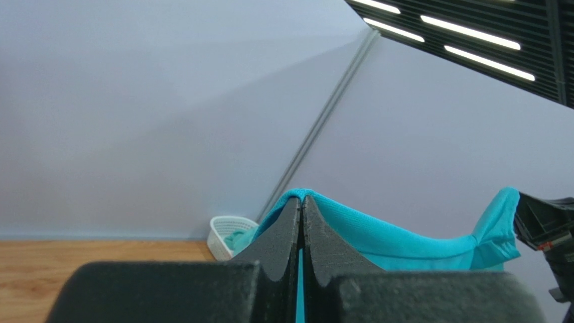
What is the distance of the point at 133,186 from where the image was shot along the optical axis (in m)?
0.918

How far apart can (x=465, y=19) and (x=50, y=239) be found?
1.309 m

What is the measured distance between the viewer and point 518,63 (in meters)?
0.973

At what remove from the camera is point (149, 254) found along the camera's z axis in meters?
0.968

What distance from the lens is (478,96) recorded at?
3.216 ft

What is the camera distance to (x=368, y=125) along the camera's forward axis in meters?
1.181

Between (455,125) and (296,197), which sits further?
(455,125)

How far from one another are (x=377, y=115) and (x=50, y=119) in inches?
37.50

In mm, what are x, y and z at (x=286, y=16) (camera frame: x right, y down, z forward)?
(-1, -422, 945)

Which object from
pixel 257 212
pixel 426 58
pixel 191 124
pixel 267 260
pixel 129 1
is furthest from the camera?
pixel 257 212

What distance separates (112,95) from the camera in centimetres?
77.0

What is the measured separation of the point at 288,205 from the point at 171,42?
0.781m

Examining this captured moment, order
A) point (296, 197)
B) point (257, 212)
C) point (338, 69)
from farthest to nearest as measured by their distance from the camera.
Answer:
1. point (257, 212)
2. point (338, 69)
3. point (296, 197)

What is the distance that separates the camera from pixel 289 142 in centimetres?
121.7

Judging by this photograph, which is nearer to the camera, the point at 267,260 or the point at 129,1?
the point at 267,260

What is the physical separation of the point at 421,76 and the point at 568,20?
41.2 centimetres

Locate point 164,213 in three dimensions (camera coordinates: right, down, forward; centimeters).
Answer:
(-37.7, 16.0, 102.8)

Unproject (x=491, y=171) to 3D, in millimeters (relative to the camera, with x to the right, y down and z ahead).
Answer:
(610, 29, 936)

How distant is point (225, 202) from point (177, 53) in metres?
0.541

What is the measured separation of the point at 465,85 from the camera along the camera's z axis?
1.007 meters

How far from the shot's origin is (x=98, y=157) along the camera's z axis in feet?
2.699

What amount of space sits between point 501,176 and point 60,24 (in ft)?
3.764

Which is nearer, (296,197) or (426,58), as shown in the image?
(296,197)
